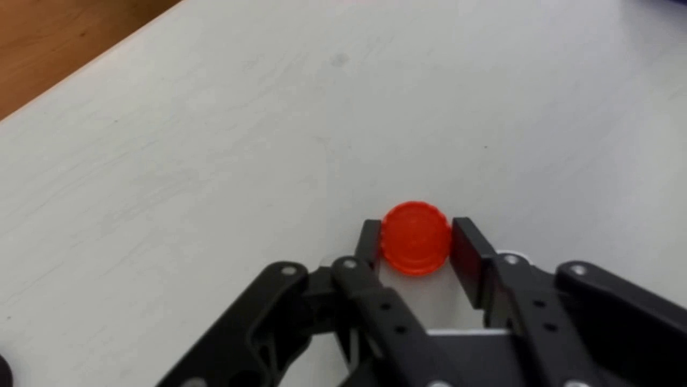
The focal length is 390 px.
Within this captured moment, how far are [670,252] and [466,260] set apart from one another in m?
0.10

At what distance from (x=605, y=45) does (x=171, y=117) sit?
0.666ft

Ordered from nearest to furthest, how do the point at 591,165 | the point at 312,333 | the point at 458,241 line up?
the point at 312,333 < the point at 458,241 < the point at 591,165

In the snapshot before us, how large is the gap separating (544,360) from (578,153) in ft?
0.44

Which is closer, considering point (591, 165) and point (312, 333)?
point (312, 333)

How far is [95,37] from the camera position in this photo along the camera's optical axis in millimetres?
796

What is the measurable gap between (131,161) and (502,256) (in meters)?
0.15

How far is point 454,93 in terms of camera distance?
18.1 cm

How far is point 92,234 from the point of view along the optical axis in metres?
0.17

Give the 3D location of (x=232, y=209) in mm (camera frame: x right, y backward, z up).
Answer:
(-49, -169, -6)

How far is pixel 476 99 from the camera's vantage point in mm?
181

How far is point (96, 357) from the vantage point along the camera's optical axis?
6.30 inches

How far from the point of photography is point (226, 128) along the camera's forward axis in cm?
17.3

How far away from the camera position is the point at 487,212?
17.7 centimetres

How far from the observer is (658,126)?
0.18m

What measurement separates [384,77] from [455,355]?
12.8cm

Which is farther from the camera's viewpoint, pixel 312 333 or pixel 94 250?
pixel 94 250

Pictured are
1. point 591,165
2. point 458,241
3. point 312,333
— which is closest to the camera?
point 312,333

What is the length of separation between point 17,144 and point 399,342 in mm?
179

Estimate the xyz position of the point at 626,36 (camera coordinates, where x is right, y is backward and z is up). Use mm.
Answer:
(133, -188, 75)

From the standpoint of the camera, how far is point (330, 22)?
0.18 m

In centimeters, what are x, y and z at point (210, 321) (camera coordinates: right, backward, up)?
(-5.7, -16.4, -5.2)

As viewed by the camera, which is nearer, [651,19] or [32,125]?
[32,125]
